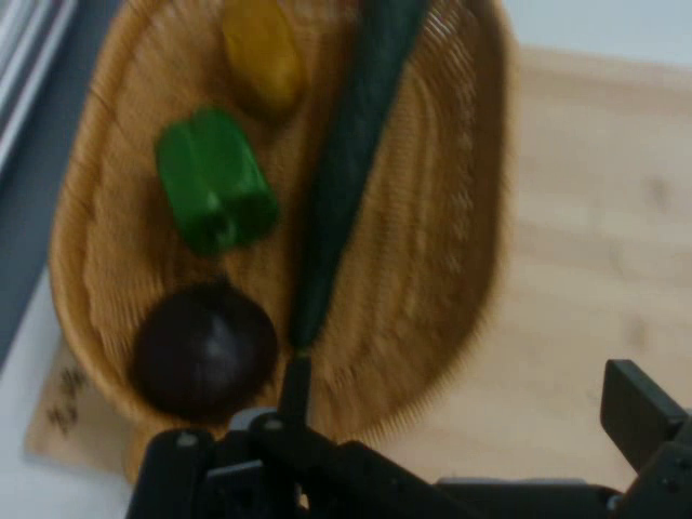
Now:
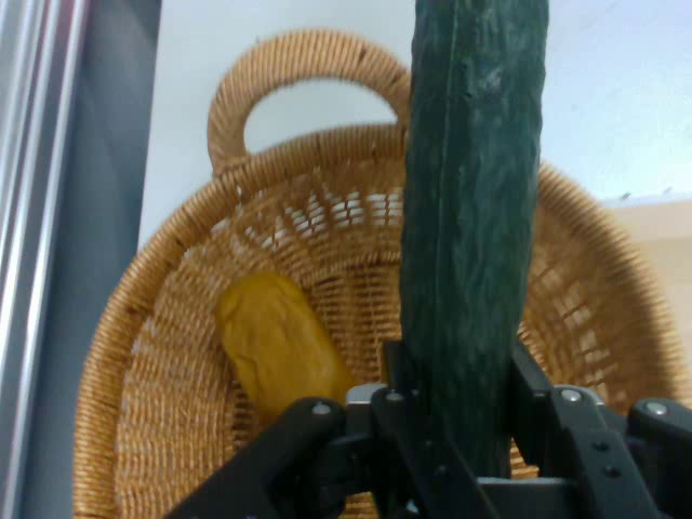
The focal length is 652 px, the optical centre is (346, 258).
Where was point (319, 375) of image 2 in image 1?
[283, 60]
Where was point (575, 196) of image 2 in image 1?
out of view
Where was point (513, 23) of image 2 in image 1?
out of view
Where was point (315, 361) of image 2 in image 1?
[283, 51]
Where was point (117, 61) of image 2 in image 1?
out of view
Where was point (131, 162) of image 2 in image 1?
out of view
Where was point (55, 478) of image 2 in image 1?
[52, 135]
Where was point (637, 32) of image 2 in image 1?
out of view
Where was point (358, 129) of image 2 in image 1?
out of view
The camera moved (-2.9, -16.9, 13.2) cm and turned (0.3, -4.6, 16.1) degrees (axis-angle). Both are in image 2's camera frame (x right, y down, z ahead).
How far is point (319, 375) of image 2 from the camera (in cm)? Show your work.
In image 1: (283, 60)
Lens distortion: small
Corrected for the turn = (283, 60) rotated by (-0.3, 4.6, -16.1) degrees = (284, 83)
Disparity in y = 83 − 375 = -292 px
Pixels from centre = 83 − 258 = -175 px
Depth = (focal length × move down − pixels from centre × move ahead) / disparity = (652 × (-16.9) − (-175) × 13.2) / (-292) = (-11018.8 − (-2310)) / (-292) = -8708.8 / (-292) = 29.8 cm
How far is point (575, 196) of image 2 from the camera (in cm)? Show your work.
In image 1: out of view, so can't triangulate
Depth ≈ 27.9 cm
